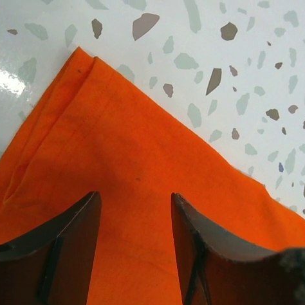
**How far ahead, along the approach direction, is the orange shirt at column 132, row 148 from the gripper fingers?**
Approximately 4.7 cm.

